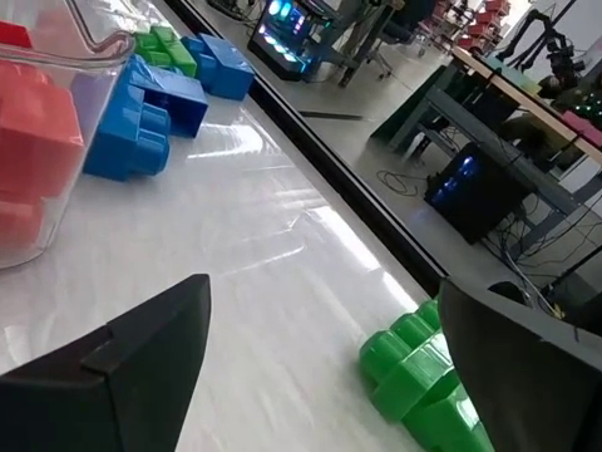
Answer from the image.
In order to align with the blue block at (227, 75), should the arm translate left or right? Left
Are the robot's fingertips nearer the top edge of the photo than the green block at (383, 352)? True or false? True
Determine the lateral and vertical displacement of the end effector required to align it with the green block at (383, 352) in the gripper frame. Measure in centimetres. Right by 4.1 centimetres; down by 8.9 centimetres
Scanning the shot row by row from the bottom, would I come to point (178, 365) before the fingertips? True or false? True
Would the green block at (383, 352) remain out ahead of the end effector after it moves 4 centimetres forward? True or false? True
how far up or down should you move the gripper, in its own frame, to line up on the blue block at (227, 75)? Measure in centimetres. Up by 5.2 centimetres
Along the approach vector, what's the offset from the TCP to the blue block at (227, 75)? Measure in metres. 0.316 metres
